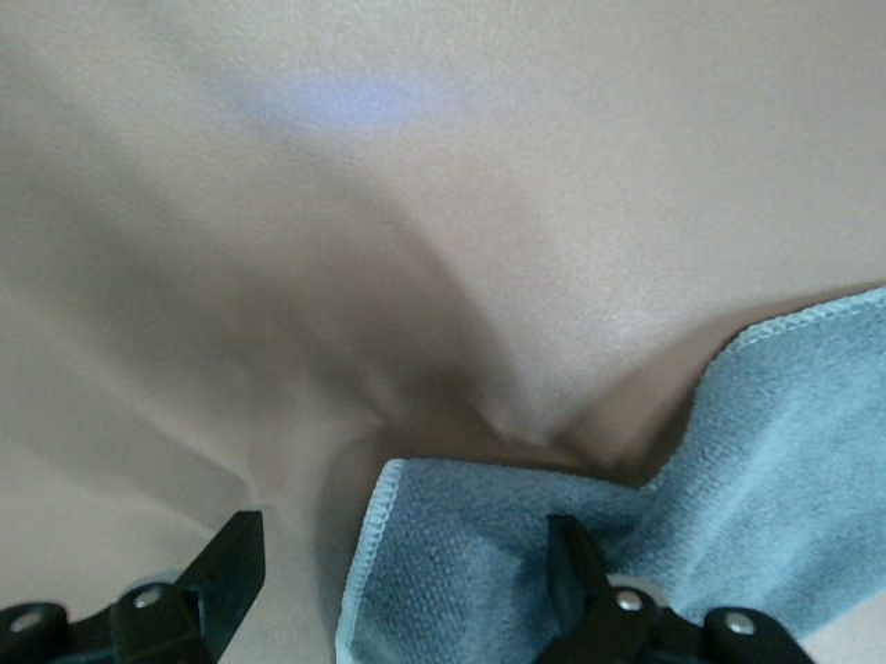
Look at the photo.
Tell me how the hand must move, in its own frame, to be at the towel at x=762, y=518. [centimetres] Approximately 11.1 centimetres right, 0.1 centimetres up and 0.4 centimetres forward.
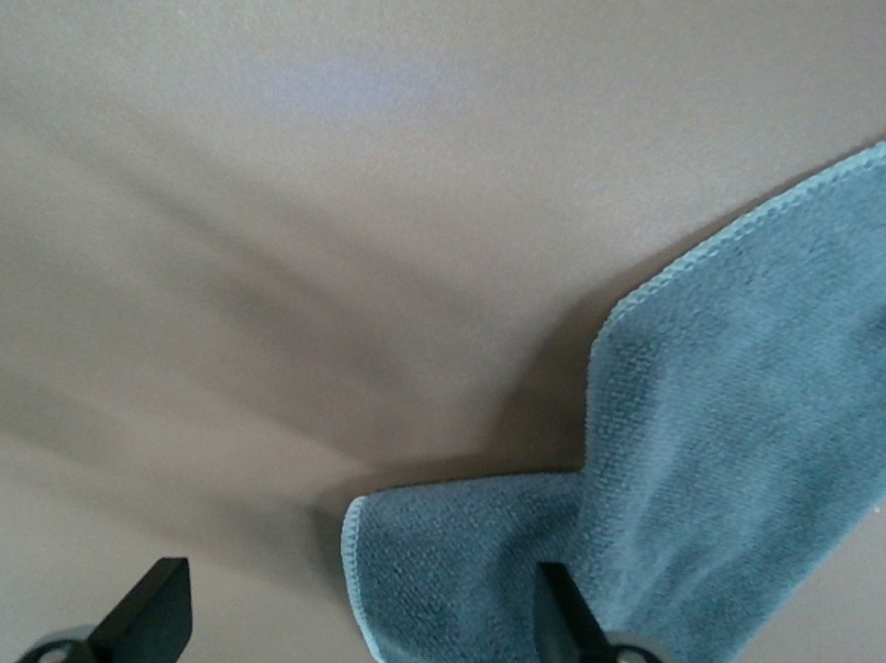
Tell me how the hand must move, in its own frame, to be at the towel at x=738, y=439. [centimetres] Approximately 12.1 centimetres right, 2.9 centimetres up and 3.2 centimetres forward.
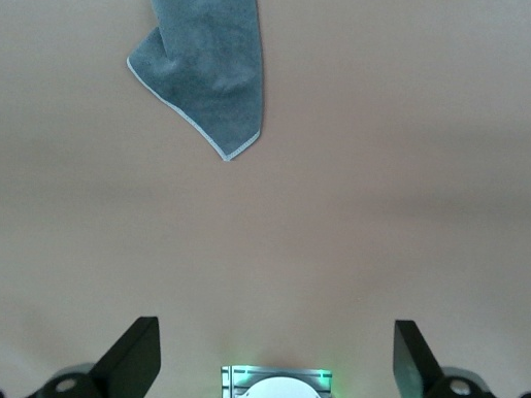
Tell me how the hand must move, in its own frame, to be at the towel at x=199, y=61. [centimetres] Approximately 12.0 centimetres left, 17.1 centimetres up and 35.7 centimetres forward.
